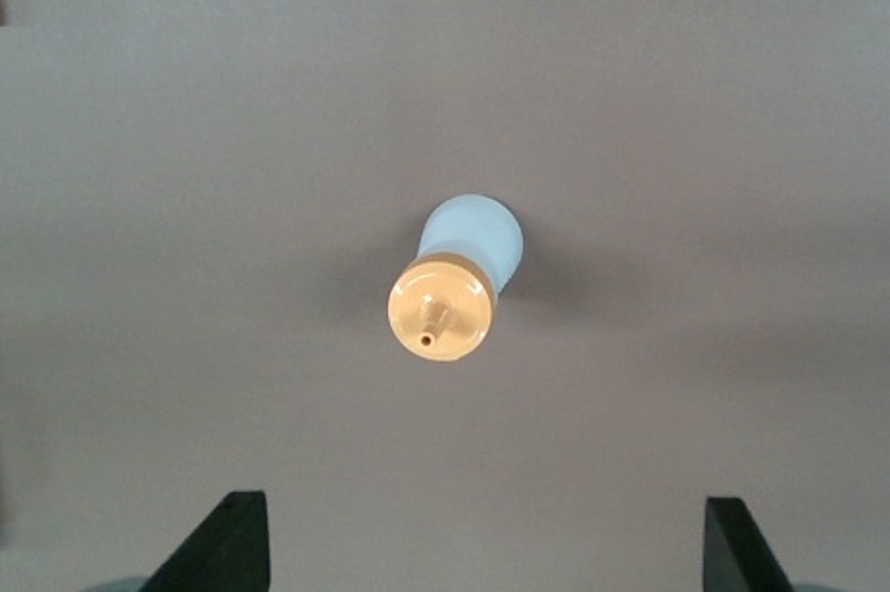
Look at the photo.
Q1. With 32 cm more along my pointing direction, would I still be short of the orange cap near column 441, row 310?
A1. No.

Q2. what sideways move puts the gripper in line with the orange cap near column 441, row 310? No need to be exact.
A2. 0.04 m left.

